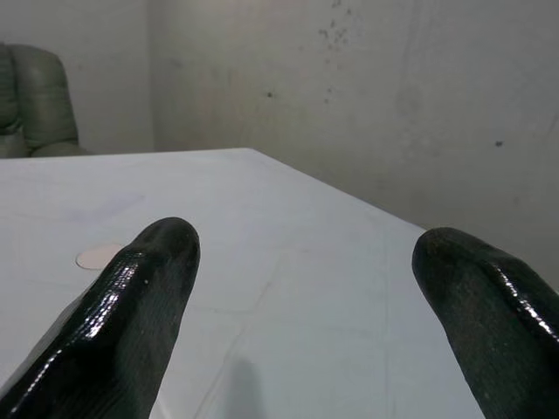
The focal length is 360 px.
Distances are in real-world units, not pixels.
Could you work out the distance between point <293, 165> and point <110, 231>?
=> 21.6in.
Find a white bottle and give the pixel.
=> No white bottle in this image.
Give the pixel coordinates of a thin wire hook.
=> Thin wire hook not found.
Point <502, 144> to point <283, 351>, how far?
=> 17.1in.
